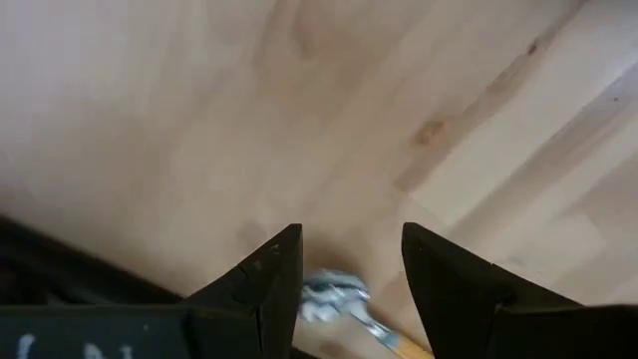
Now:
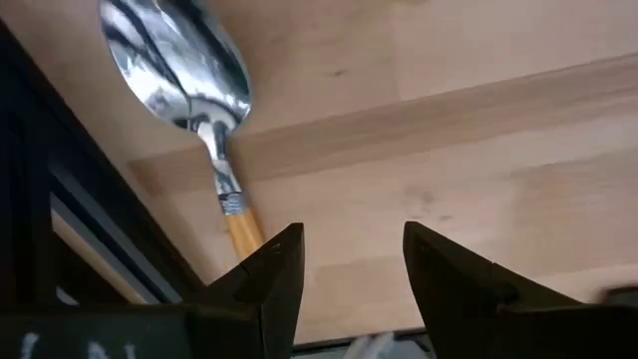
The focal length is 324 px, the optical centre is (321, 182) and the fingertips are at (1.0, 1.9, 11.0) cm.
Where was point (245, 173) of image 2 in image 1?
[384, 315]
